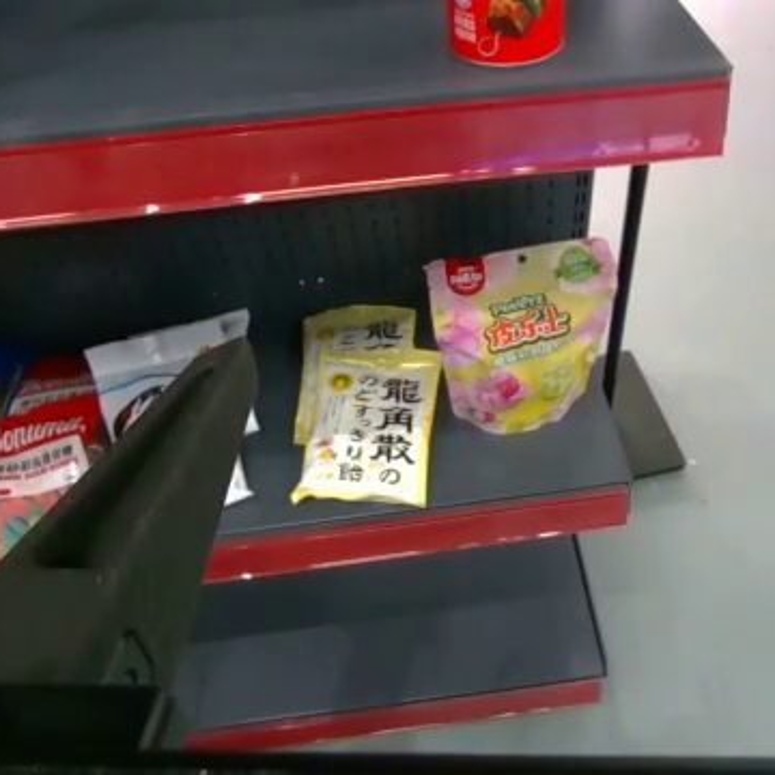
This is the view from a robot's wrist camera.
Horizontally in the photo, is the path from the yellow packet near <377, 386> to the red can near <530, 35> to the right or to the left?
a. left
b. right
b. right
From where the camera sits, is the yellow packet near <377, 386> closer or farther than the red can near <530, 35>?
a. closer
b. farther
b. farther
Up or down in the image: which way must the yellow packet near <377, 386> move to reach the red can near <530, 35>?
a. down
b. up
b. up
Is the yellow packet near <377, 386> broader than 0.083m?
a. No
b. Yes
b. Yes
